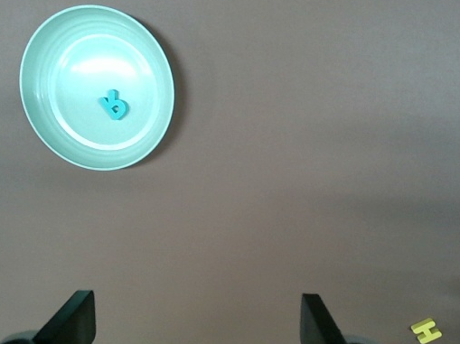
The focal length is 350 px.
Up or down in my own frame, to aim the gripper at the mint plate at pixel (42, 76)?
up
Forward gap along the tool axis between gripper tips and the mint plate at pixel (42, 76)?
29.6cm
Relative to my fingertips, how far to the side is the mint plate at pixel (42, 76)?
21.9cm to the left
